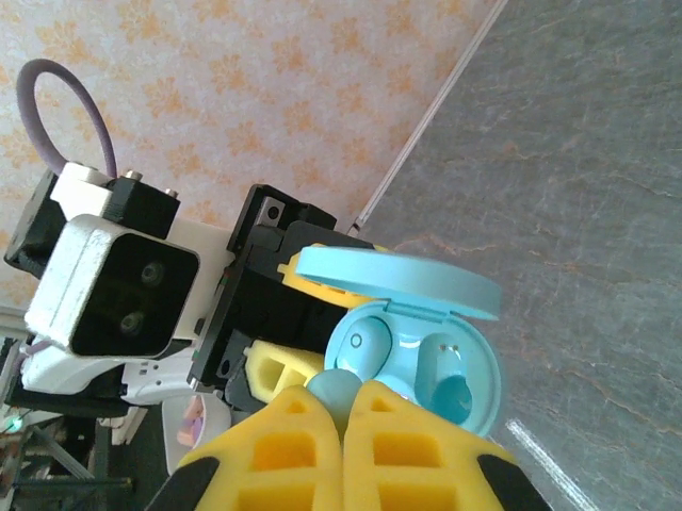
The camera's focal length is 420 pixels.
How far is point (119, 398) to the open case located at (420, 361)?
A. 37.9 inches
B. 79.9 inches
C. 8.5 inches
D. 18.0 inches
D. 18.0 inches
distance camera the open case located at (420, 361)
A. 5.1 inches
B. 1.6 inches
C. 3.4 inches
D. 2.3 inches
A. 5.1 inches
distance camera point (418, 279)
A. 0.9 inches
B. 1.9 inches
C. 4.1 inches
C. 4.1 inches
How far away does point (602, 359) sit from the point where this was shot?
A. 14.6 inches
B. 7.1 inches
A. 14.6 inches
Point (129, 368) vs point (500, 31): is the first one farther from the camera?
A. Yes
B. No
B. No
How far is point (127, 371) from where the picture was taken?
A. 6.7 inches
B. 4.1 inches
C. 11.1 inches
D. 18.3 inches
D. 18.3 inches
